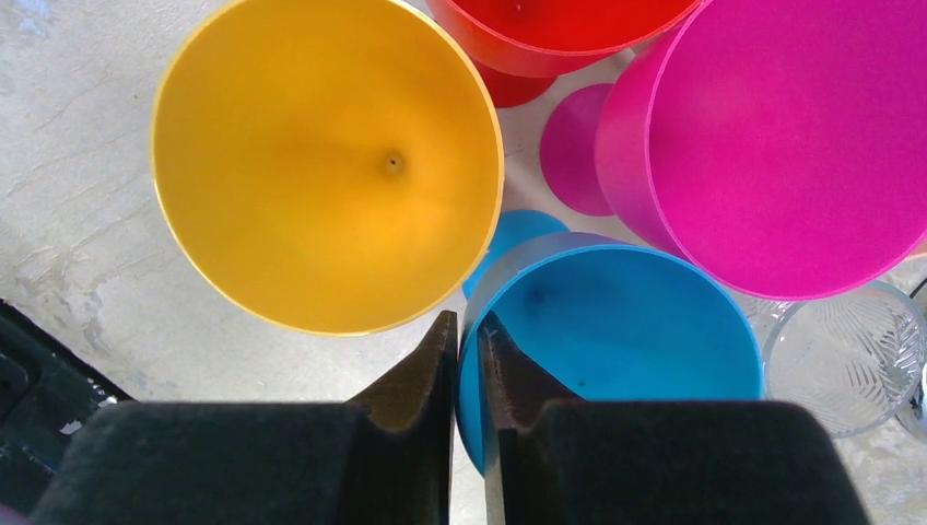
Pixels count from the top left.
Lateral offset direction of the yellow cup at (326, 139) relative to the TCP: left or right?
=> In the photo, the yellow cup at (326, 139) is found to the left of the gripper.
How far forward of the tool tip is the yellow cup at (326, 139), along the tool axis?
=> The forward offset of the yellow cup at (326, 139) from the gripper's fingertips along the tool axis is 7.3 centimeters.
